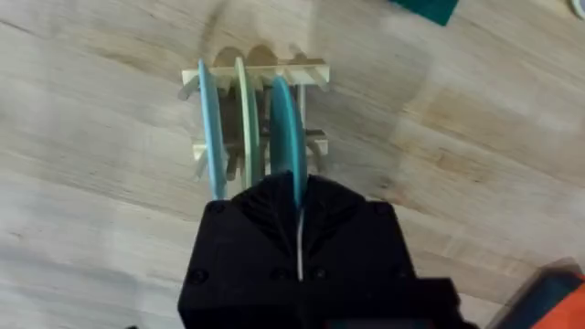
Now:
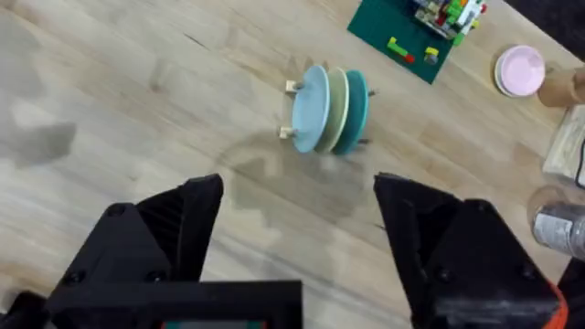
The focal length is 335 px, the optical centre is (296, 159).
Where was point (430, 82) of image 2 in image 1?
[444, 23]
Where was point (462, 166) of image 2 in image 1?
[495, 150]
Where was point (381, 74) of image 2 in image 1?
[350, 23]
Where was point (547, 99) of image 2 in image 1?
out of view
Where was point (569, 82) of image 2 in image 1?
out of view
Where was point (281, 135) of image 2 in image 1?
[195, 156]
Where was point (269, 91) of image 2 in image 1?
[162, 88]
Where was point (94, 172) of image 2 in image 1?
out of view
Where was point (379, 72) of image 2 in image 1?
[347, 20]
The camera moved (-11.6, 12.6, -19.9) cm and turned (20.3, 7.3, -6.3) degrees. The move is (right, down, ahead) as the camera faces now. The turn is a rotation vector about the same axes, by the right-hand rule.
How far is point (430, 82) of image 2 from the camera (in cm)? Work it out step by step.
Same point in image 1: (444, 23)
Lens distortion: small
Corrected for the turn = (444, 23) rotated by (-20.3, -7.3, 6.3) degrees = (394, 164)
Disparity in y = 164 - 82 = 82 px
Pixels from centre = 164 - 159 = 5 px
Depth = (focal length * move down - pixels from centre * move ahead) / disparity = (335 * 12.6 - 5 * (-19.9)) / 82 = (4221 - (-99.5)) / 82 = 4320.5 / 82 = 52.7 cm
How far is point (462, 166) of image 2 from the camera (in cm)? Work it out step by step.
Same point in image 1: (495, 150)
Lens distortion: small
Corrected for the turn = (495, 150) rotated by (-20.3, -7.3, 6.3) degrees = (445, 289)
Disparity in y = 289 - 166 = 123 px
Pixels from centre = 289 - 159 = 130 px
Depth = (focal length * move down - pixels from centre * move ahead) / disparity = (335 * 12.6 - 130 * (-19.9)) / 123 = (4221 - (-2587)) / 123 = 6808 / 123 = 55.3 cm
